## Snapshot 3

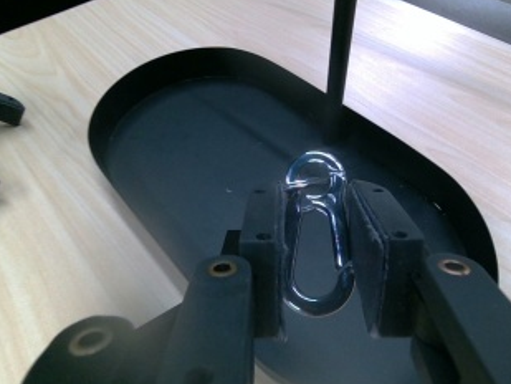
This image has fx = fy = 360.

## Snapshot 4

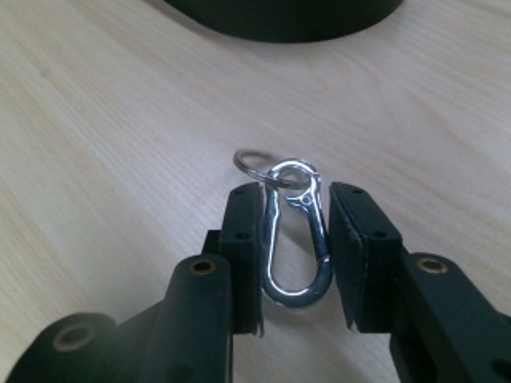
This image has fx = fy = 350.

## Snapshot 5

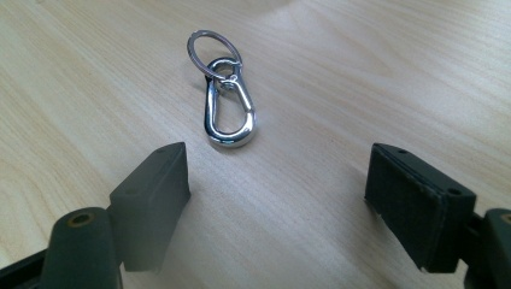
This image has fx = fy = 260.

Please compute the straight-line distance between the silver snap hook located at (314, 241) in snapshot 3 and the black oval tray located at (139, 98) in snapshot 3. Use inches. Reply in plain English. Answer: Straight-line distance, the silver snap hook located at (314, 241) in snapshot 3 to the black oval tray located at (139, 98) in snapshot 3: 7.8 inches.
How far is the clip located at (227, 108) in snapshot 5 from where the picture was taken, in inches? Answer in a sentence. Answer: The clip located at (227, 108) in snapshot 5 lies at roughly 5.0 inches from the camera.
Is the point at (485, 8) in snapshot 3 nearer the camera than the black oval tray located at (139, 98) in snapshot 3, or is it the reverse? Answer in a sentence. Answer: Looking at the point at (485, 8) in snapshot 3 and the black oval tray located at (139, 98) in snapshot 3, what sits nearer the lens is the black oval tray located at (139, 98) in snapshot 3.
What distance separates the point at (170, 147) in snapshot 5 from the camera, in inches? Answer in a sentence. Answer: The point at (170, 147) in snapshot 5 sits 3.4 inches from the camera.
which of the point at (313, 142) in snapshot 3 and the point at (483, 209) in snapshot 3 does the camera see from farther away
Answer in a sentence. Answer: Between the point at (313, 142) in snapshot 3 and the point at (483, 209) in snapshot 3, the one lying at greater depth is the point at (313, 142) in snapshot 3.
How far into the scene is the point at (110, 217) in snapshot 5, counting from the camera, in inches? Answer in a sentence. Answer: The distance from the camera to the point at (110, 217) in snapshot 5 comes out to 2.4 inches.
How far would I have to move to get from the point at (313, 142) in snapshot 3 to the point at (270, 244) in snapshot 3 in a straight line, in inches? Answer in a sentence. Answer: A straight line from the point at (313, 142) in snapshot 3 to the point at (270, 244) in snapshot 3 would be 8.1 inches long.
